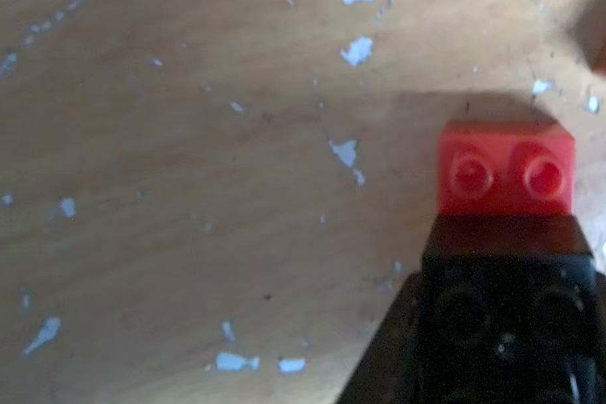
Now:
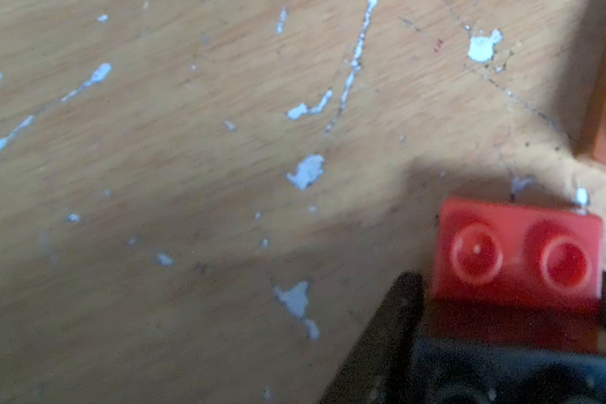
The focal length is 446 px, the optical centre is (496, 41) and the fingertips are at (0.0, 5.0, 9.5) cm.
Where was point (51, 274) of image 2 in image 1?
[142, 106]
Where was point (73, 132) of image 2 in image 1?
out of view
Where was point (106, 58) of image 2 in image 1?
out of view
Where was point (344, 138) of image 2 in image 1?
[391, 27]
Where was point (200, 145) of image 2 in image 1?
[264, 15]
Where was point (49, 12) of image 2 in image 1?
out of view
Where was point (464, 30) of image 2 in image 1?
out of view
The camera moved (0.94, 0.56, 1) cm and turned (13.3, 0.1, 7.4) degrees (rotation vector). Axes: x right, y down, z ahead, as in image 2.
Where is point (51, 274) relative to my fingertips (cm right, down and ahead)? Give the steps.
Match in image 1: (142, 106)
Lens distortion: small
Without the rotation = (142, 106) rotated by (-13.3, -0.1, -7.4) degrees = (132, 268)
Disparity in x = 132 − 51 = 81 px
Pixels from centre = 132 − 496 = -364 px
Depth = (focal length × move right − pixels from centre × move ahead) / disparity = (446 × 0.94 − (-364) × 1) / 81 = (419.24 − (-364)) / 81 = 783.24 / 81 = 9.7 cm
Right of the camera ≈ -9.7 cm
Down from the camera ≈ 4.8 cm
Offset = (right, down, depth) − fingertips = (-9.7, 4.8, 9.7) − (0.0, 5.0, 9.5) = (-9.7, -0.2, 0.2) cm
Between the fingers? no
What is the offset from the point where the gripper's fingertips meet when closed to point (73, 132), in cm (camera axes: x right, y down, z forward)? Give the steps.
Match in image 1: out of view, so can't triangulate
Depth ≈ 10.3 cm
Right of the camera = (x − centre x) × depth / focal length = (73 − 496) × 10.3 / 446 = -9.8 cm
Down from the camera = (y − centre y) × depth / focal length = (132 − 41) × 10.3 / 446 = 2.1 cm
Offset = (right, down, depth) − fingertips = (-9.8, 2.1, 10.3) − (0.0, 5.0, 9.5) = (-9.8, -2.9, 0.8) cm
Between the fingers? no
